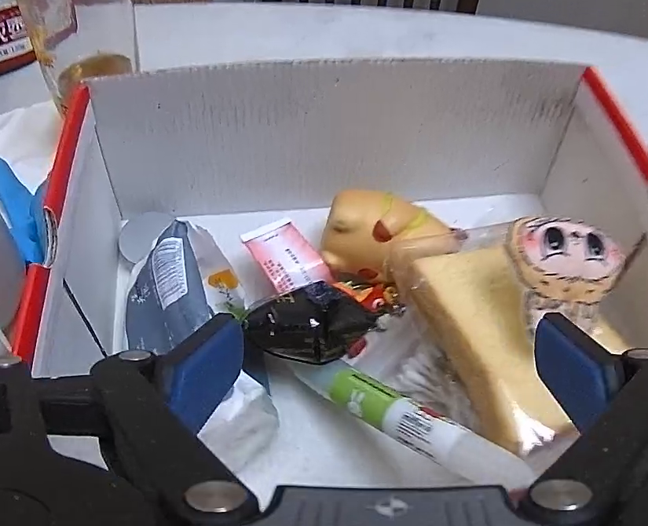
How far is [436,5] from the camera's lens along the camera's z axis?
1.077 m

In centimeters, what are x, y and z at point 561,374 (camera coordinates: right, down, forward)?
(5.0, 2.5, 11.9)

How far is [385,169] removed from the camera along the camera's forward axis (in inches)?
13.56

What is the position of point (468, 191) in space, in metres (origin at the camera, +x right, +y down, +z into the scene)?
(0.092, -0.045, 0.366)

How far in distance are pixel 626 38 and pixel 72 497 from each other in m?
0.615

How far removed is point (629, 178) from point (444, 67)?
11.3cm

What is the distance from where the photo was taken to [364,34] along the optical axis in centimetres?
48.6

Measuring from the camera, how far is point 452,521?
5.9 centimetres

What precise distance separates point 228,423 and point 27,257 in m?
0.170

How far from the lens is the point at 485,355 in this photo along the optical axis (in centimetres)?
24.0

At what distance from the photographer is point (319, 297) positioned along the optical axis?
0.869 feet

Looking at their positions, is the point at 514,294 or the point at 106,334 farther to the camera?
the point at 106,334

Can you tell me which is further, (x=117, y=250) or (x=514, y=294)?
(x=117, y=250)

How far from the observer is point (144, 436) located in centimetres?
7.6

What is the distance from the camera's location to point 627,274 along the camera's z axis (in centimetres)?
27.5

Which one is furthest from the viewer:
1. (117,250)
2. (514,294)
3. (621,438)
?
(117,250)

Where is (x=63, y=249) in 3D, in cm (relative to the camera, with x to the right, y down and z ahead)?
(-11.0, -0.3, 23.2)

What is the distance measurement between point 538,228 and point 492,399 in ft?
0.243

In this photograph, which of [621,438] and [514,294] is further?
[514,294]

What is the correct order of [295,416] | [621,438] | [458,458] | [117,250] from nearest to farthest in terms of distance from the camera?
[621,438]
[458,458]
[295,416]
[117,250]

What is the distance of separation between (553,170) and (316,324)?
0.195 meters

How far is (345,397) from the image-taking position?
0.843 feet
